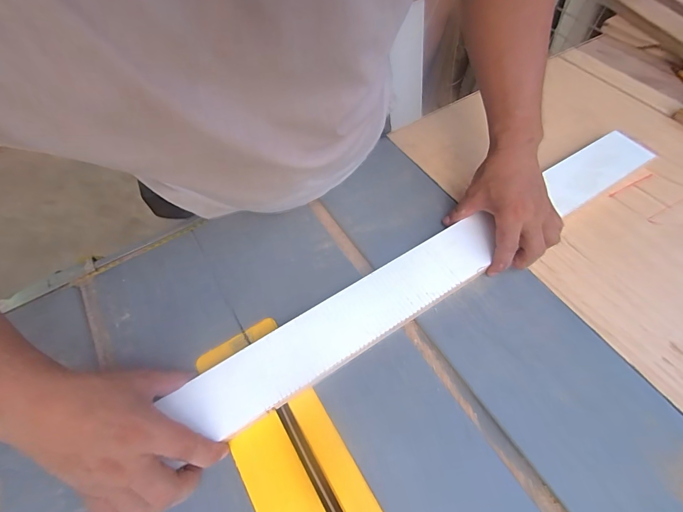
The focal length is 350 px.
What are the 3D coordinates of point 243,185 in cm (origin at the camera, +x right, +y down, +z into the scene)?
(-9.6, -6.9, 33.8)

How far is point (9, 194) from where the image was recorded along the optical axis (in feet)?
5.333

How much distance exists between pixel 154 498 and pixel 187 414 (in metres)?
0.065

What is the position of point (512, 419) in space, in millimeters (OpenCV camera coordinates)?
(168, 160, 340)

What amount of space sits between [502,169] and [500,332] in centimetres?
18.3

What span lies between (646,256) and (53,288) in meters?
0.744

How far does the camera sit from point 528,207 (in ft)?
1.262

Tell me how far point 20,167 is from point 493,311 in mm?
2246

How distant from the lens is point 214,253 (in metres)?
0.446

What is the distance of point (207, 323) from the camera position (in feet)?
1.305

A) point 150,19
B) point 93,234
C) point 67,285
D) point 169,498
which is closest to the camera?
point 150,19

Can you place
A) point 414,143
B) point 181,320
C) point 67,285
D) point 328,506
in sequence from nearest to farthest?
point 328,506, point 181,320, point 67,285, point 414,143

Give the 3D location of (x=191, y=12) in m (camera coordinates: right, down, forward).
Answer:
(-0.081, -0.131, 0.187)

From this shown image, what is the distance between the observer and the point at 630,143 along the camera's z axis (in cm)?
51.2

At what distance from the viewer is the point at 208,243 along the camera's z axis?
45.7cm

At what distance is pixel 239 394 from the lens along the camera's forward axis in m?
0.335

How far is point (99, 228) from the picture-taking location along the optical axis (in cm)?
130.7

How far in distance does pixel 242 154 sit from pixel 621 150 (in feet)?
1.782

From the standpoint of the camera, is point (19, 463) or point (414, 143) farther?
point (414, 143)

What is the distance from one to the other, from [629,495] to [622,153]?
441mm

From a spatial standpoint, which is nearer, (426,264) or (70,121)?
(70,121)

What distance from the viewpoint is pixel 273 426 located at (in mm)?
341

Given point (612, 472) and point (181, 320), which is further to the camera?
point (181, 320)
